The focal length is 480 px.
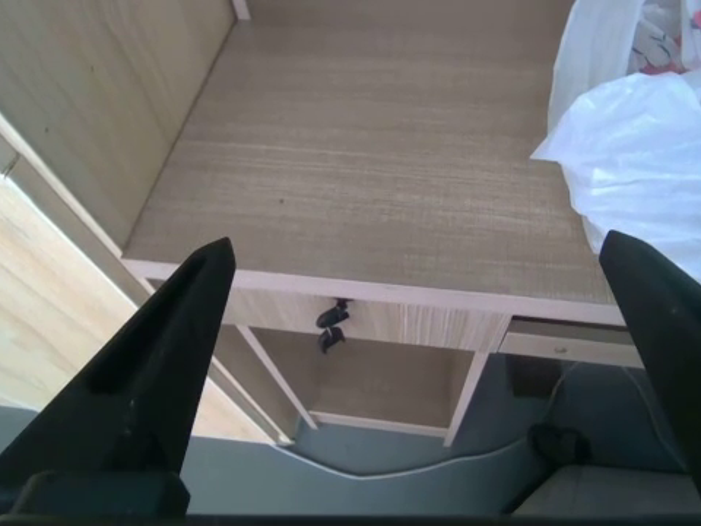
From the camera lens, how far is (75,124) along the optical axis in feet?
1.012

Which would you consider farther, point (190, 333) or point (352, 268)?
point (352, 268)

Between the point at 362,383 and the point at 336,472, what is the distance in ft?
0.594

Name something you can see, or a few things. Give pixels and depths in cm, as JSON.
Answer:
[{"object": "white shopping bag", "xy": [694, 161], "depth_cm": 25.0}]

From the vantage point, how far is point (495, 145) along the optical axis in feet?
1.290

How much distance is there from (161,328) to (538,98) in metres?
0.418

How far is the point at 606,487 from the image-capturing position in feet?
2.648

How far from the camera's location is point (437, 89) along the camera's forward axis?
43.8cm

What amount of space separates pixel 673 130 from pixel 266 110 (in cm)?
32.1

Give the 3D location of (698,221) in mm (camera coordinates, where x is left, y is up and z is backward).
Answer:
(-205, 24, -269)

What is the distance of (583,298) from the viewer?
31.2 centimetres

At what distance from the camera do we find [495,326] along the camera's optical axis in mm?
392

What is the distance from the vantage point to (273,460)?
896 millimetres

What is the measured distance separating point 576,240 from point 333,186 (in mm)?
188

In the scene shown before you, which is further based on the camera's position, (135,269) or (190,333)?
(135,269)

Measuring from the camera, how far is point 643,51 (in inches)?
17.31

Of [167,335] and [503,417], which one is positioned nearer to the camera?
[167,335]

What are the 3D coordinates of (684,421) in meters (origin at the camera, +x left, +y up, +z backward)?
(-0.065, -0.031, -0.089)
